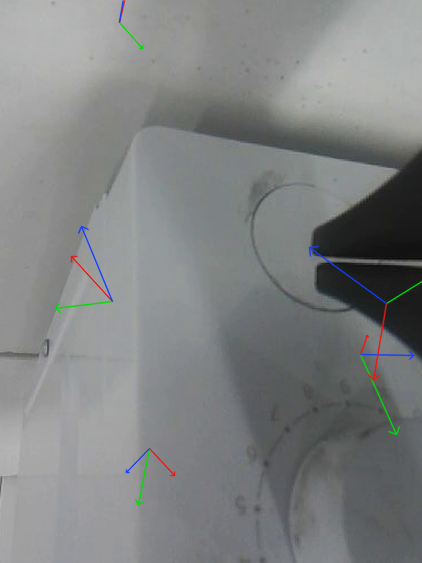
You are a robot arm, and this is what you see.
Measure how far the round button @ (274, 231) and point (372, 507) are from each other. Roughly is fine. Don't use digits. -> six centimetres
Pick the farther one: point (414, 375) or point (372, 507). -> point (414, 375)
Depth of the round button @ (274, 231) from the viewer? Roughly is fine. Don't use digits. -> fourteen centimetres
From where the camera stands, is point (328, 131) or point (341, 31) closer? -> point (341, 31)
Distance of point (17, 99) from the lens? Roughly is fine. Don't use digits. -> fifteen centimetres
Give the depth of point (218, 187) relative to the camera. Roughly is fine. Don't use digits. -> fourteen centimetres
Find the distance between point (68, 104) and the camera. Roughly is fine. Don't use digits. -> fifteen centimetres
